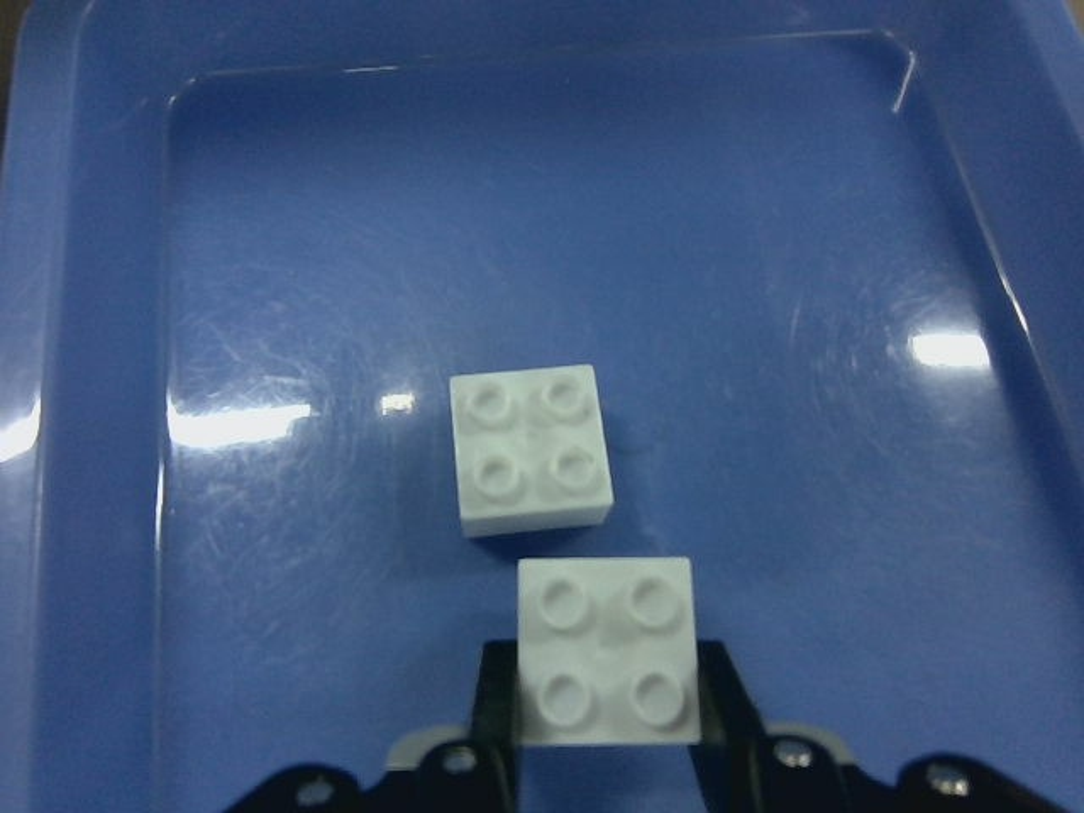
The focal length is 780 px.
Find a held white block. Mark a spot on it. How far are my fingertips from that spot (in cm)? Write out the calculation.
Where the fingertips would meet: at (605, 695), depth ≈ 16.0 cm
Held white block: at (605, 652), depth ≈ 14.0 cm
Forward = object depth - fingertip depth = 14.0 - 16.0 = -2.0 cm
Right of the fingertips ≈ -0.1 cm
Down from the fingertips ≈ -1.5 cm
Total distance = √(forward² + right² + down²) = √((-2.0)² + (-0.1)² + (-1.5)²) = 2.5 cm
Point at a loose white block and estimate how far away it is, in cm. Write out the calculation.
Pixel: (529, 447)
Edges: (523, 372), (539, 528)
Size in the image = √((539 - 523)² + (528 - 372)²) = 157 px
Physical size ≈ 3.4 cm
Distance from the camera = focal length × physical size / size in the image = 780 × 3.4 / 157 = 16.9 cm
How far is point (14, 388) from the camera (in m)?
0.153
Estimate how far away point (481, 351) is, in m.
0.194
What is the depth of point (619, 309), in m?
0.200
